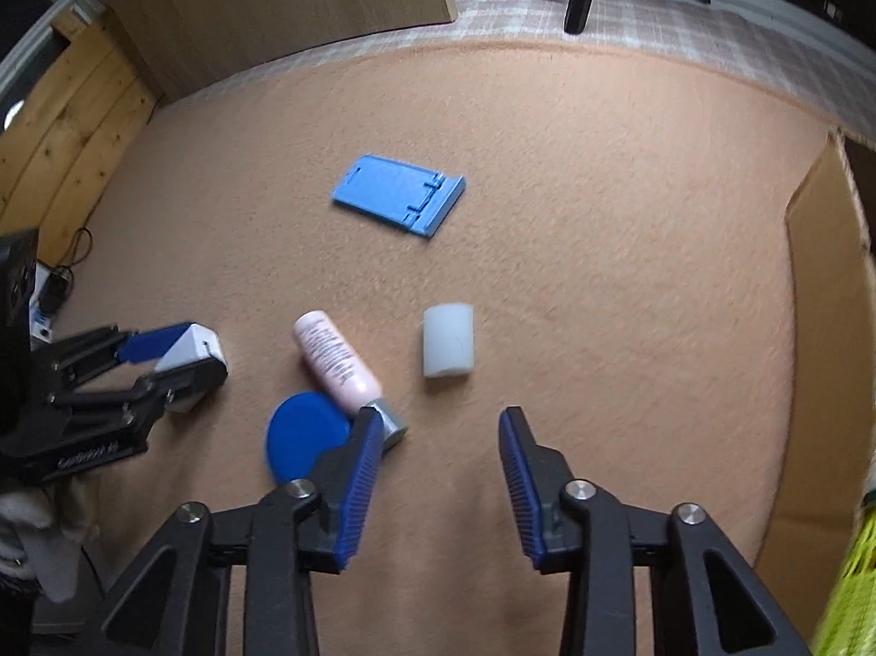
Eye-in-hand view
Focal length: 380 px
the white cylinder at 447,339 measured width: 2.1 cm.
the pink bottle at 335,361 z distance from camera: 15.9 cm.
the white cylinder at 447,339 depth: 15.2 cm.
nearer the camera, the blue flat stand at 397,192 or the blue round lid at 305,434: The blue round lid.
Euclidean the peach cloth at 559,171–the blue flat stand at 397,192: 8.7 cm.
